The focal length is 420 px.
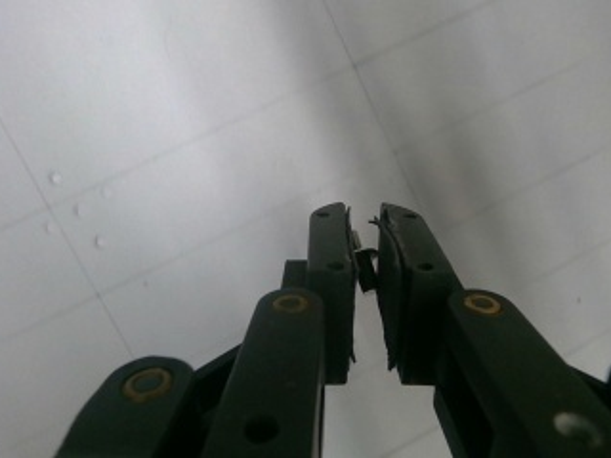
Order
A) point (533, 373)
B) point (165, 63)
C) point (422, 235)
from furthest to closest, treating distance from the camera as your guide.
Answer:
point (165, 63), point (422, 235), point (533, 373)

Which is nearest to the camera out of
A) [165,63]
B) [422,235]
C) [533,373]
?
[533,373]

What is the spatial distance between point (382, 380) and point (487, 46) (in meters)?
0.116

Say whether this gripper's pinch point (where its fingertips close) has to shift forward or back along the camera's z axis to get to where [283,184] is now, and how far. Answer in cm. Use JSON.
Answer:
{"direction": "forward", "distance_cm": 2.0}

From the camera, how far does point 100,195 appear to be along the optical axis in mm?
128

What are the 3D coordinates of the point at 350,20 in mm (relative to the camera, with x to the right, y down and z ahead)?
(14, -66, 130)

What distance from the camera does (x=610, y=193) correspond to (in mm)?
139

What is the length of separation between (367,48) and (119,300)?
110 millimetres

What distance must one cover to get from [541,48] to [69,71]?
0.490 feet

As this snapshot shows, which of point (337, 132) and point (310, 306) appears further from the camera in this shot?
point (337, 132)

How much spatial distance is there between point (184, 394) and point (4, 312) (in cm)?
10.3

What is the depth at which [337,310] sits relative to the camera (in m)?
0.080

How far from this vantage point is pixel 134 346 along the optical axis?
131mm

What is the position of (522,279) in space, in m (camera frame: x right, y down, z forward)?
(0.075, 0.017, 0.138)

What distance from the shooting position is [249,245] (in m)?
0.132

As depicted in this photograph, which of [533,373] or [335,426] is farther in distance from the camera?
[335,426]

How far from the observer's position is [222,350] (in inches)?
5.24

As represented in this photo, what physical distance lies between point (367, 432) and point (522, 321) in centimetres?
9.1

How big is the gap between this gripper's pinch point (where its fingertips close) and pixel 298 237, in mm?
27

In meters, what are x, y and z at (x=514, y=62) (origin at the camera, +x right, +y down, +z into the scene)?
(0.070, -0.056, 0.134)

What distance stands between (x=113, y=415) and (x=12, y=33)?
0.123 meters

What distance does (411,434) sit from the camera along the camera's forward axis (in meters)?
0.139

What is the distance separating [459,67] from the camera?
0.436 feet

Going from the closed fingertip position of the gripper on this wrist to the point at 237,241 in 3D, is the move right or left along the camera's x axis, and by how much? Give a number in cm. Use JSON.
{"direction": "left", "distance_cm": 3.6}

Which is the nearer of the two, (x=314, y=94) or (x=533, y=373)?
(x=533, y=373)

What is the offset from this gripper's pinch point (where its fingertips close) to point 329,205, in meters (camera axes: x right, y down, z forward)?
(-0.008, -0.014, 0.020)

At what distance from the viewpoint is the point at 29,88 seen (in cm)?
12.5
